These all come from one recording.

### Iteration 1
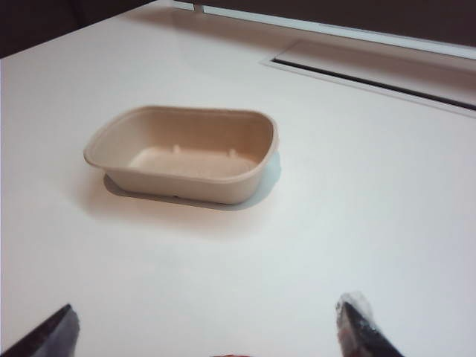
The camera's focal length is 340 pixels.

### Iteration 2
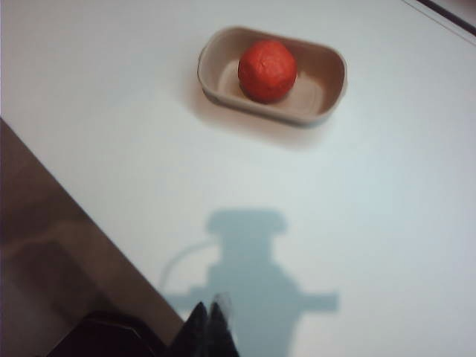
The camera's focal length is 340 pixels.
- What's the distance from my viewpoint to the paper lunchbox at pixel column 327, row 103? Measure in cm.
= 44.7
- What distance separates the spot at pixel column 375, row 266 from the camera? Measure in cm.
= 39.6
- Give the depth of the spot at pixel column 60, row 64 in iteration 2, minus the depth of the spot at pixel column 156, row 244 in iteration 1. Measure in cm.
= 20.7
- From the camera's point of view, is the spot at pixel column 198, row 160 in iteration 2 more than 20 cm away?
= Yes.
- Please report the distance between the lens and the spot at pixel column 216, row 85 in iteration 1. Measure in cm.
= 53.3
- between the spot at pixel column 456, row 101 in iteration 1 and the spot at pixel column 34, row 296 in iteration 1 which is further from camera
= spot at pixel column 456, row 101 in iteration 1
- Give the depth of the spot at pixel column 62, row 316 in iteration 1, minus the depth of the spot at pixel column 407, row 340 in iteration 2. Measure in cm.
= -28.6
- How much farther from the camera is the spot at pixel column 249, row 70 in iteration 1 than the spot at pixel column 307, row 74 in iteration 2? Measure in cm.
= 9.3
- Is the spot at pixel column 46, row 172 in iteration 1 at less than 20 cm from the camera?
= No.
